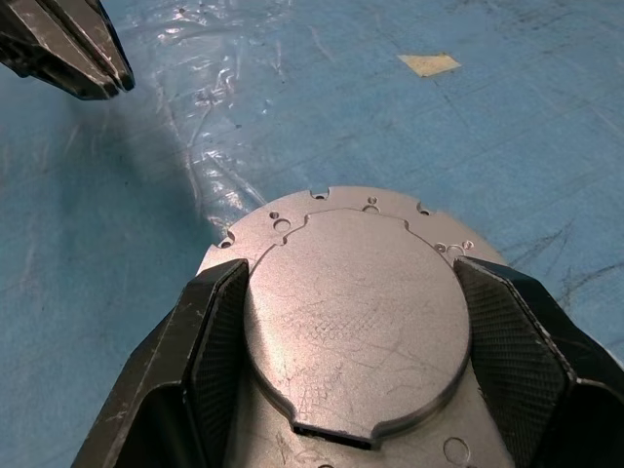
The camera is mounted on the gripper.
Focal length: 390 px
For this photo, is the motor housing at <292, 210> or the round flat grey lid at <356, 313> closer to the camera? the round flat grey lid
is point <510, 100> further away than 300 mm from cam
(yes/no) no
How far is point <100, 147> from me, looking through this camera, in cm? ~22.1 cm
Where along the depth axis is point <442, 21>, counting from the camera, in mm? ~241 mm
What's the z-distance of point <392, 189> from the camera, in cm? ~17.0 cm
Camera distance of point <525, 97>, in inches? ~7.5 in
